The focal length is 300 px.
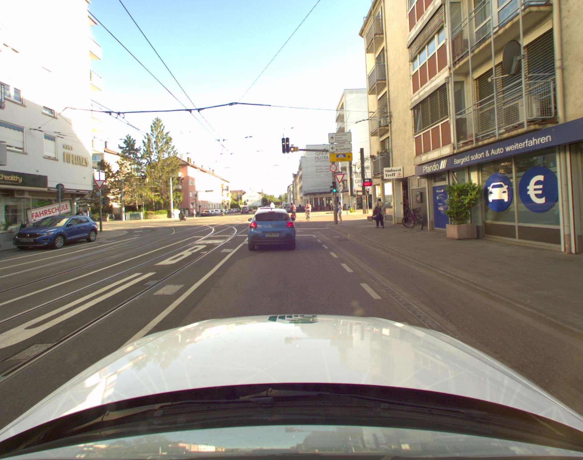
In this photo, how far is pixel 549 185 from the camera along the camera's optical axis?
740cm

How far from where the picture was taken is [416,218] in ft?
46.4

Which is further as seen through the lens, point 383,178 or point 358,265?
point 383,178

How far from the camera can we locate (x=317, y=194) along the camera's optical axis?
66.8 meters

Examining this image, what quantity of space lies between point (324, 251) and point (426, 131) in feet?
21.9

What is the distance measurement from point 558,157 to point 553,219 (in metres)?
1.51

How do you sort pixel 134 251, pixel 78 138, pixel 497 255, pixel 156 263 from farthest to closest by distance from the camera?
pixel 78 138 > pixel 134 251 > pixel 156 263 > pixel 497 255

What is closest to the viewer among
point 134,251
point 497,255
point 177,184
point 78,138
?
point 497,255

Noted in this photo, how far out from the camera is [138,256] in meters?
10.0

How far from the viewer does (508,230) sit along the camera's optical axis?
8.87m

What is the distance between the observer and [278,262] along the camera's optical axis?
325 inches

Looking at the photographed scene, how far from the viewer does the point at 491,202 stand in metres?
9.54

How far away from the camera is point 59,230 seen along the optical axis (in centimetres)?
1430

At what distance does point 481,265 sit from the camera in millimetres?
6352

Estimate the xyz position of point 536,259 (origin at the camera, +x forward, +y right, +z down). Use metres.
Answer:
(6.56, 5.26, 0.60)

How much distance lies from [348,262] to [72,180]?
70.8ft

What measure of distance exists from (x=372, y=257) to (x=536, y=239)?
13.8ft

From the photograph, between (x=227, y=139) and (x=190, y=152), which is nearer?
(x=227, y=139)

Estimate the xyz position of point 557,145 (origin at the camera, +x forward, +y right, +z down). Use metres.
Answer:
(6.85, 6.20, -1.95)

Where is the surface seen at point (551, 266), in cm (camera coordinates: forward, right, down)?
(588, 501, 67)

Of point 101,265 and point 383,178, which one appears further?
point 383,178

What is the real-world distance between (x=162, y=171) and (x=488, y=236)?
62.3 m

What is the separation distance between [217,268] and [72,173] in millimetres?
19498
